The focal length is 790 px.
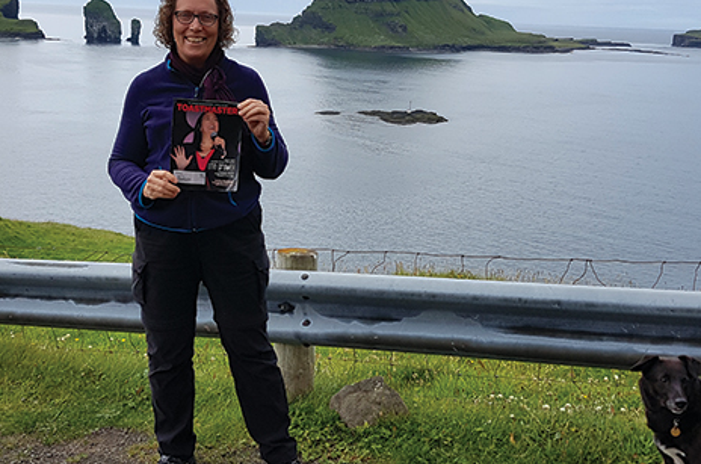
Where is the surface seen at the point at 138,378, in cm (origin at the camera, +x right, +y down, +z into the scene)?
(-137, 94, 513)

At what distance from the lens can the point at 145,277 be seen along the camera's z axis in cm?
402

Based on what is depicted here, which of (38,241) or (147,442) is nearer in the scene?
(147,442)

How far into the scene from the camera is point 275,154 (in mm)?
3920

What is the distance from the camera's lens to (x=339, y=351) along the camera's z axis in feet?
26.4

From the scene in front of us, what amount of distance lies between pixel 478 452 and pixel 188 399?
157cm

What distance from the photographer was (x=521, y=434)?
14.5ft

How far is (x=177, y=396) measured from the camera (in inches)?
165

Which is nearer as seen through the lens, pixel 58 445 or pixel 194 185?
pixel 194 185

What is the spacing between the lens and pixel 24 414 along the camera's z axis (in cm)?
466

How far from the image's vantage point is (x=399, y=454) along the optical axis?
4.25 metres

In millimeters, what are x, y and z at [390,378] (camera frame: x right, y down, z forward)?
(282, 1037, 5670)

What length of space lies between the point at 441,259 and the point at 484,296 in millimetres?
36821

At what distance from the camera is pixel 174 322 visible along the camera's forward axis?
4.09 meters

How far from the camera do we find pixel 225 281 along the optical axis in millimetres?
3982

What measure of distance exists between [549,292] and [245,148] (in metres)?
1.76

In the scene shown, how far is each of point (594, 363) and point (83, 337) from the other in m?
5.59

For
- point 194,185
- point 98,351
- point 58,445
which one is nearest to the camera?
point 194,185

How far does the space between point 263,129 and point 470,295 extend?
1.46m

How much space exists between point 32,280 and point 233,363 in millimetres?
1601

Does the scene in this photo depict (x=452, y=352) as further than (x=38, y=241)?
No

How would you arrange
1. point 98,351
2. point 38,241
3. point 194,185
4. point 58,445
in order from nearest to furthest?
point 194,185 → point 58,445 → point 98,351 → point 38,241

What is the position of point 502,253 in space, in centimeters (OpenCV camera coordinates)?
(869, 118, 4537)
